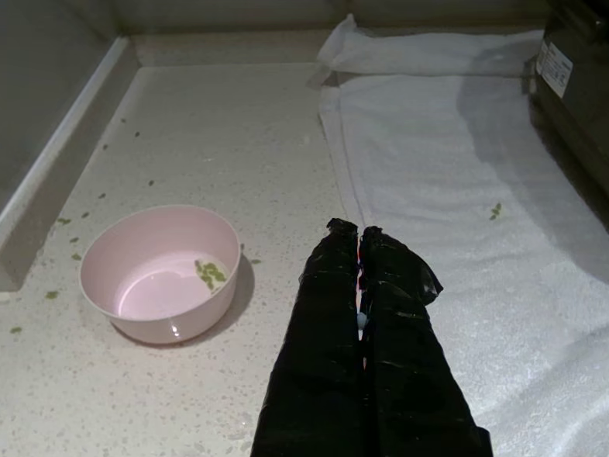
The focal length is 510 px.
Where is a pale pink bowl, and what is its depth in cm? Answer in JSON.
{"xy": [144, 288], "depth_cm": 40.9}
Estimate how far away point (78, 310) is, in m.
0.401
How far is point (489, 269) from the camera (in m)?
0.405
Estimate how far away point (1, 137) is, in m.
0.420
